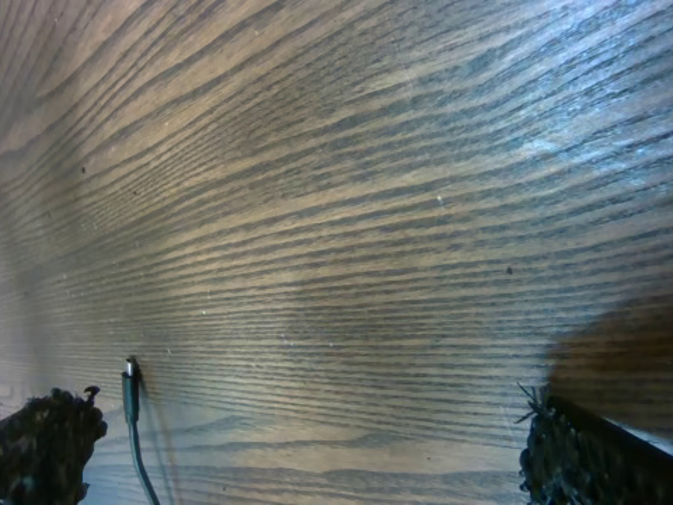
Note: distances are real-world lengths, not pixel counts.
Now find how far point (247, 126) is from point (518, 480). ~12.1 cm
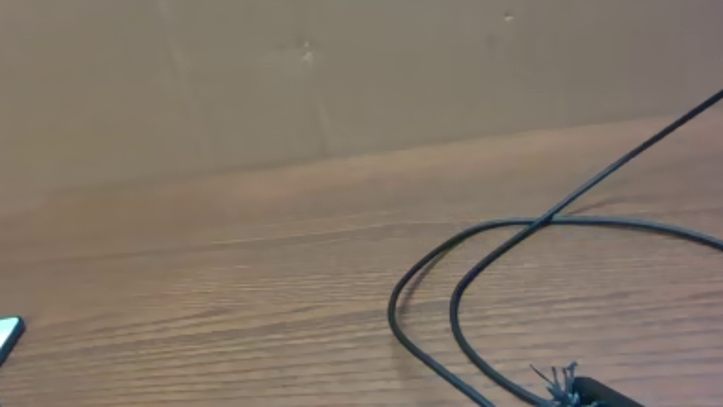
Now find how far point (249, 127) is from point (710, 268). ~42.8 cm
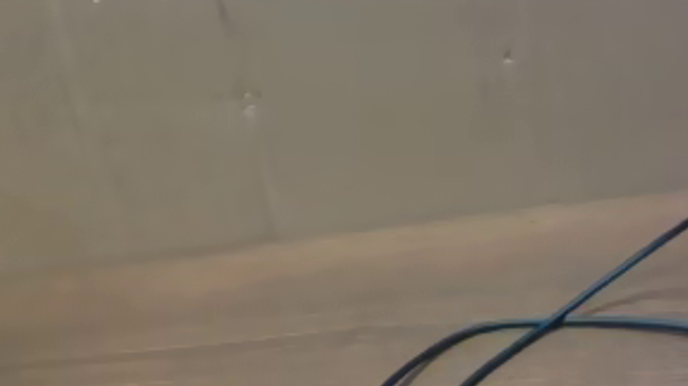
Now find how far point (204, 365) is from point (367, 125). ~22.5 cm
